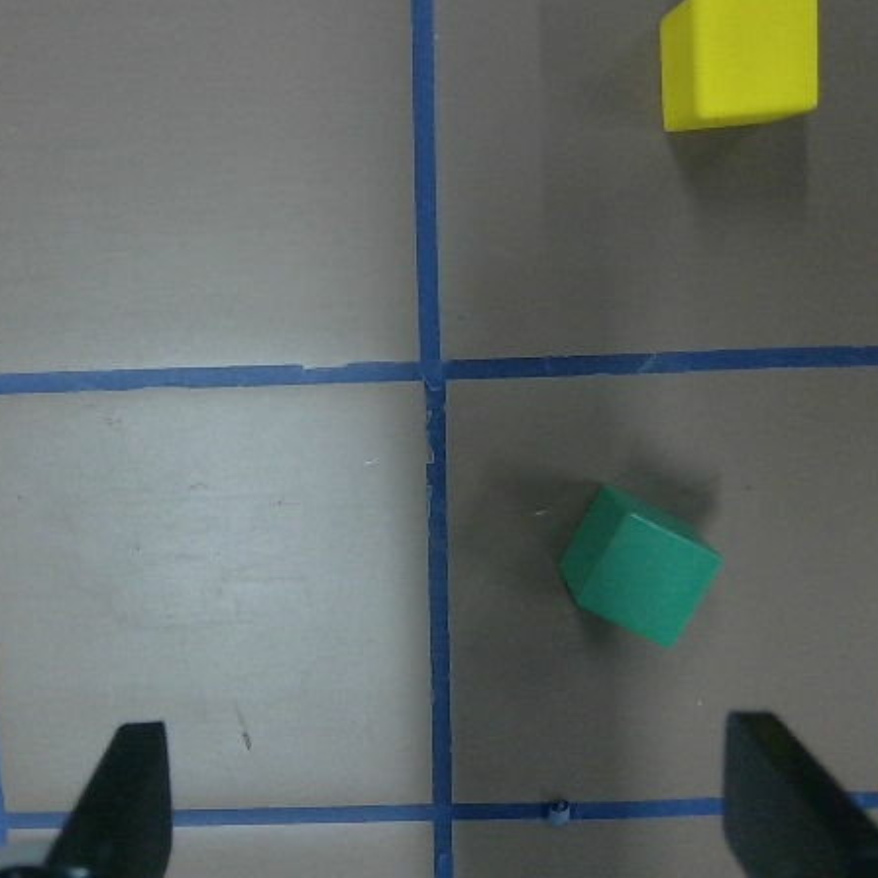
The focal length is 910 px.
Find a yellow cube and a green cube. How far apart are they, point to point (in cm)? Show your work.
Yellow cube: pixel (743, 52), depth ≈ 36.6 cm
Green cube: pixel (639, 564), depth ≈ 40.7 cm
Offset across the image ≈ 21.5 cm
Depth offset = 40.7 − 36.6 = 4.1 cm
Distance = √(offset across the image² + depth offset²) = √(21.5² + 4.1²) = 21.9 cm
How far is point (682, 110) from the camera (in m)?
0.390
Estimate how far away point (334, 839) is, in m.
0.491
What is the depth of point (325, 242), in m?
0.431
